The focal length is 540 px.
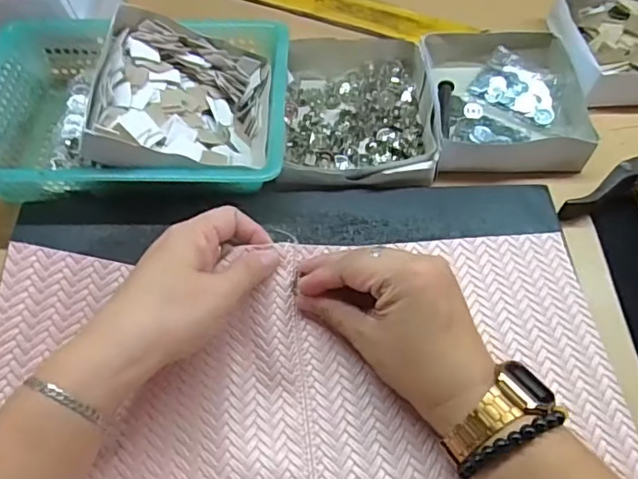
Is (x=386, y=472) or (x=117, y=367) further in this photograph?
(x=386, y=472)

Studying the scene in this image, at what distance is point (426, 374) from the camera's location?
29.8 centimetres

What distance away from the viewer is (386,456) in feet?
1.04

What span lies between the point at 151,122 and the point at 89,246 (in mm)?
102

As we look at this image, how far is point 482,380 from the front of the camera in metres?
0.29

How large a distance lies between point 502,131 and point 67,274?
1.206ft

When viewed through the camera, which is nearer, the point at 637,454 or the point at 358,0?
the point at 637,454

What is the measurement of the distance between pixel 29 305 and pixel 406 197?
0.27 metres

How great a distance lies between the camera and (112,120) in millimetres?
392

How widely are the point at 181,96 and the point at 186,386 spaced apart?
0.750ft

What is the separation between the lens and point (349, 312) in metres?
0.33

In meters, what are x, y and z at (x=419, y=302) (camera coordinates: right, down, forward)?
(0.054, 0.034, 0.294)

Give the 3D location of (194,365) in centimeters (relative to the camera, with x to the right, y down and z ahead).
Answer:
(-8.0, 8.1, 34.7)

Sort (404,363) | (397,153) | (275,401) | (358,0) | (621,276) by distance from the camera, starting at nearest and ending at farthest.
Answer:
1. (404,363)
2. (275,401)
3. (621,276)
4. (397,153)
5. (358,0)

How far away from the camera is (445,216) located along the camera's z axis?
408mm

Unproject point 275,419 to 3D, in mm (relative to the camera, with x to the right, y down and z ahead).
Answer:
(-27, 110, 331)

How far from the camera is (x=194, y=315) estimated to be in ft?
0.96

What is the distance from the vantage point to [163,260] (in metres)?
0.30

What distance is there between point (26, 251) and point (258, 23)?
0.27 meters

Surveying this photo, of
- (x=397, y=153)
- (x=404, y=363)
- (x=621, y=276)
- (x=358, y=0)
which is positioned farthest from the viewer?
(x=358, y=0)

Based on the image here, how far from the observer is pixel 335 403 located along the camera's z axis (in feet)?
1.09

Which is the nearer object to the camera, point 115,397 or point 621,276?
point 115,397
